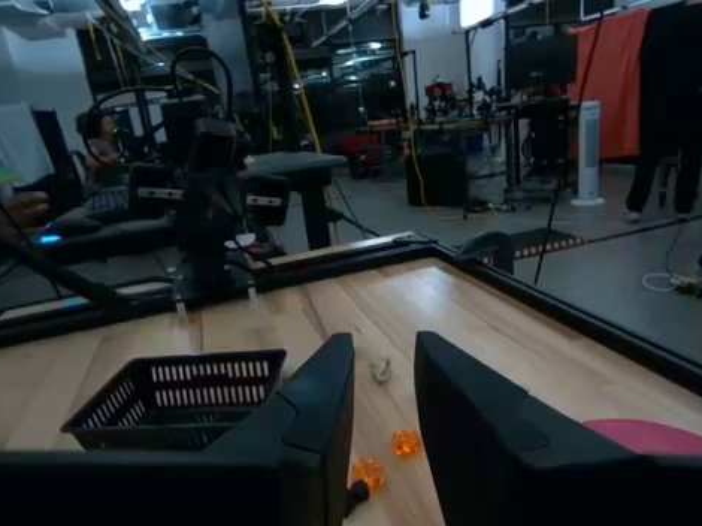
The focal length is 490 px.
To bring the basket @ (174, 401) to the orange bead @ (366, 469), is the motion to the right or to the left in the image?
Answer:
right
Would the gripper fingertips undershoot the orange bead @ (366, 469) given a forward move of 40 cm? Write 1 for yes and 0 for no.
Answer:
0
